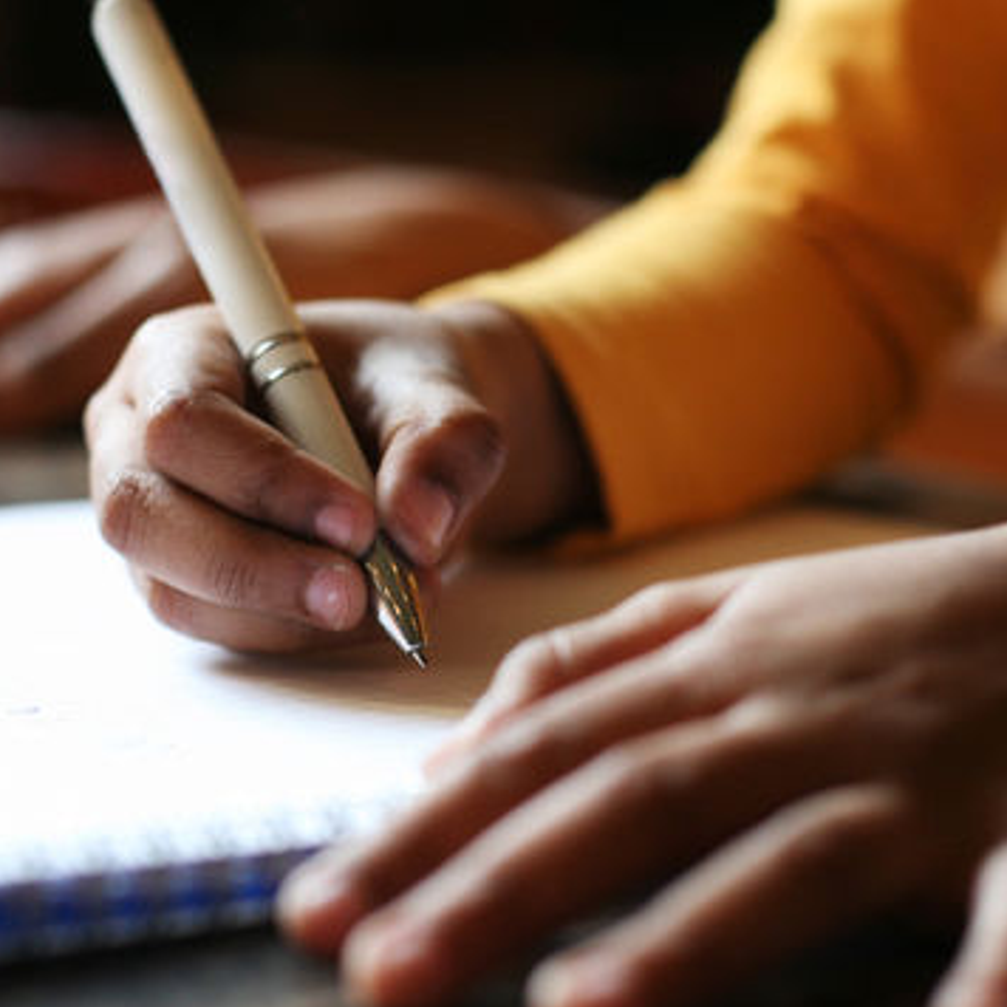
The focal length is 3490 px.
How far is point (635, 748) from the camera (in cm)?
45.4
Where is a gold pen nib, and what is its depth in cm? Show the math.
Position in the image: (397, 598)
Opposite edges: (374, 536), (420, 666)
Apparent size = √((420 − 374)² + (666 − 536)²) = 138 px
Actual size ≈ 2.1 cm
Distance from the camera = focal length × actual size ÷ apparent size = 3490 × 2.1 ÷ 138 = 53.1 cm
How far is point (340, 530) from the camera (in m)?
0.53
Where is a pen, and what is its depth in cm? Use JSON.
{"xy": [230, 250], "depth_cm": 59.1}
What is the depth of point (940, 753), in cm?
45.1
